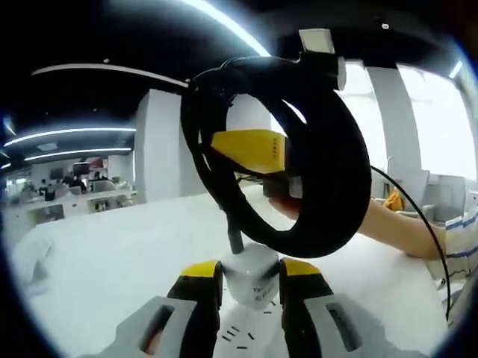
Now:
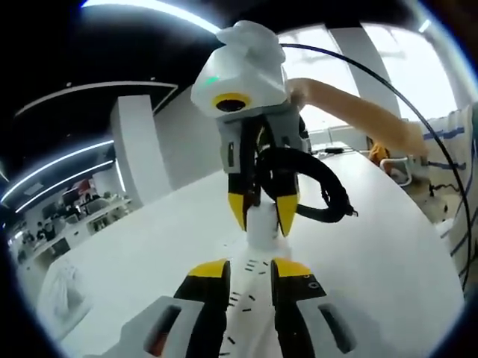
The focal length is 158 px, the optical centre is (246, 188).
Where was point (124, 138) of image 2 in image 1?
[146, 131]
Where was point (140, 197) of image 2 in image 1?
[145, 193]
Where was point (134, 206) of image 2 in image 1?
[137, 199]
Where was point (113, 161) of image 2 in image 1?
[130, 149]
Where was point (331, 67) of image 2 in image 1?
[363, 105]
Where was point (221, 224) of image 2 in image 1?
[205, 253]
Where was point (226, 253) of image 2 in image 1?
hidden
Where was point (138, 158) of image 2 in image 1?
[155, 155]
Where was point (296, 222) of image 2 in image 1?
hidden
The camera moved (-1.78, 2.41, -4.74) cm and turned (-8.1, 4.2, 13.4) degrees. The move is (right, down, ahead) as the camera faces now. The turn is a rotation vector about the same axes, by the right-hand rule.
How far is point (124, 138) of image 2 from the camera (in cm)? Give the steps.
In image 1: (146, 131)
Lens distortion: too large to triangulate
Depth ≈ 192.0 cm
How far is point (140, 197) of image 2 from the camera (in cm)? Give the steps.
In image 1: (145, 193)
Lens distortion: too large to triangulate
Depth ≈ 217.0 cm
